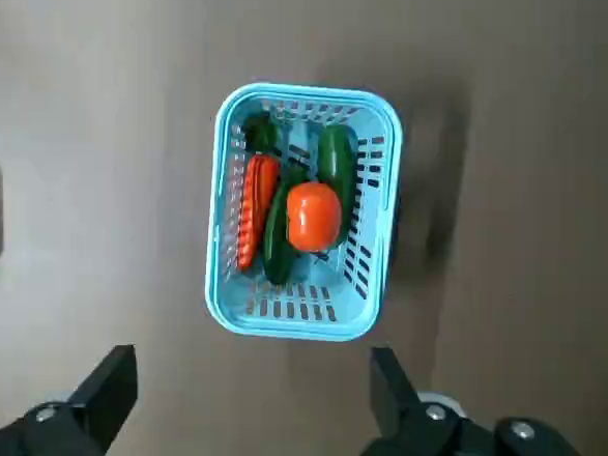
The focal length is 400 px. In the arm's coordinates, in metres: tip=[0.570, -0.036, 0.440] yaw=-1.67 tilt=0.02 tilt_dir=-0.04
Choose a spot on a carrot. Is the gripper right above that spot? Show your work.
Carrot: pixel (261, 177)
Where the gripper would land: (273, 222)
Gap right in the picture ≈ -0.015 m
Gap up in the picture ≈ 0.061 m
Picture right, in the arm's axes = (cos(yaw), sin(yaw)) = (cos(-1.67), sin(-1.67)) = (-0.099, -0.995)
Picture up, in the arm's axes = (-sin(yaw), cos(yaw)) = (0.995, -0.099)
Move = gap right × picture right + gap up × picture up = -0.015 × (-0.099, -0.995) + 0.061 × (0.995, -0.099) = (0.062, 0.009) m
Goal = tip + move = (0.570, -0.036) + (0.062, 0.009) = (0.632, -0.027) m
Length of the move = √(0.062² + 0.009²) = 0.063 m
Lined up (within 0.02 m)? 0.063 ≥ 0.02, so no
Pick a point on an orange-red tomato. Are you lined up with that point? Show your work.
Orange-red tomato: pixel (314, 205)
Where the gripper would land: (273, 222)
Gap right in the picture ≈ 0.050 m
Gap up in the picture ≈ 0.028 m
Picture right, in the arm's axes = (cos(yaw), sin(yaw)) = (cos(-1.67), sin(-1.67)) = (-0.099, -0.995)
Picture up, in the arm's axes = (-sin(yaw), cos(yaw)) = (0.995, -0.099)
Move = gap right × picture right + gap up × picture up = 0.050 × (-0.099, -0.995) + 0.028 × (0.995, -0.099) = (0.023, -0.053) m
Goal = tip + move = (0.570, -0.036) + (0.023, -0.053) = (0.593, -0.089) m
Length of the move = √(0.023² + (-0.053)²) = 0.058 m
Lined up (within 0.02 m)? 0.058 ≥ 0.02, so no
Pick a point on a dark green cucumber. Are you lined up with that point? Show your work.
Dark green cucumber: pixel (280, 255)
Where the gripper would land: (273, 222)
Gap right in the picture ≈ 0.009 m
Gap up in the picture ≈ -0.045 m
Picture right, in the arm's axes = (cos(yaw), sin(yaw)) = (cos(-1.67), sin(-1.67)) = (-0.099, -0.995)
Picture up, in the arm's axes = (-sin(yaw), cos(yaw)) = (0.995, -0.099)
Move = gap right × picture right + gap up × picture up = 0.009 × (-0.099, -0.995) + (-0.045) × (0.995, -0.099) = (-0.046, -0.004) m
Goal = tip + move = (0.570, -0.036) + (-0.046, -0.004) = (0.524, -0.040) m
Length of the move = √((-0.046)² + (-0.004)²) = 0.046 m
Lined up (within 0.02 m)? 0.046 ≥ 0.02, so no
